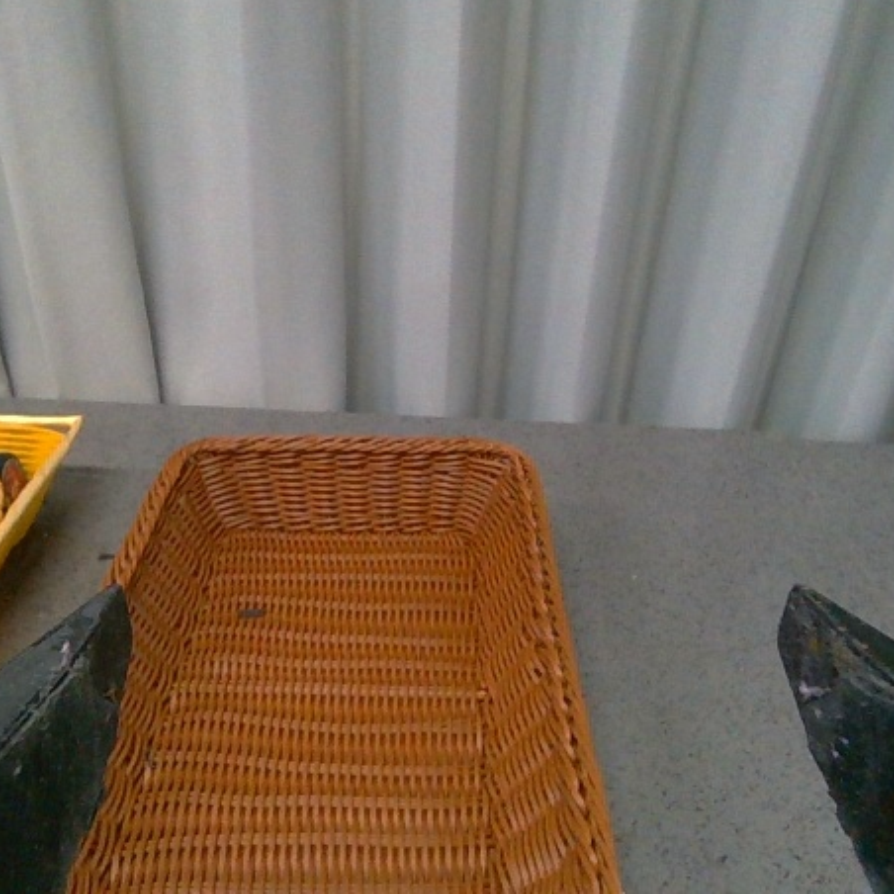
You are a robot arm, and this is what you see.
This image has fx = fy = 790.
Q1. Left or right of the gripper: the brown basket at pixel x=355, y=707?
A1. left

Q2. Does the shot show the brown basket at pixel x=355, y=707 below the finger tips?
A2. yes

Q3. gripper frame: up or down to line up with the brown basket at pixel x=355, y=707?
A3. down

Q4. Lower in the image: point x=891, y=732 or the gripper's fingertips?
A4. point x=891, y=732

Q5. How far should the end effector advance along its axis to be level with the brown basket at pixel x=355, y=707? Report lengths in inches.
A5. 8.2

